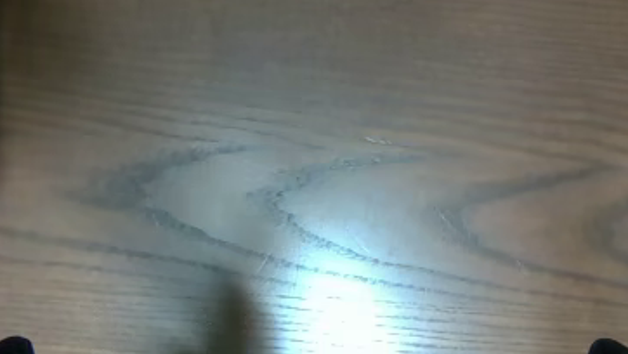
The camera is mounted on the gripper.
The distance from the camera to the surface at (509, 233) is 356 millimetres.
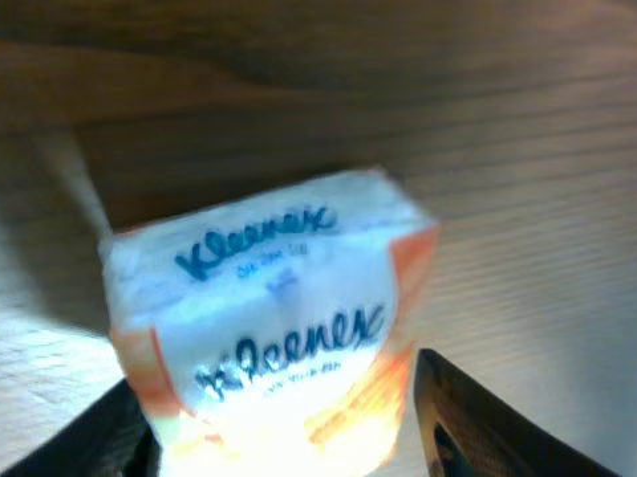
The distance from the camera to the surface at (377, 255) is 72 millimetres.
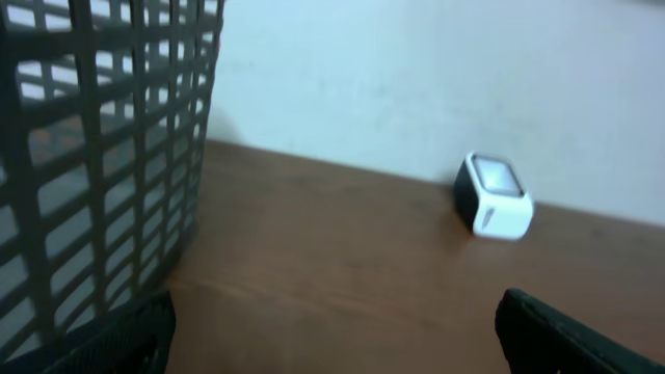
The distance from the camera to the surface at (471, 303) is 369 millimetres.
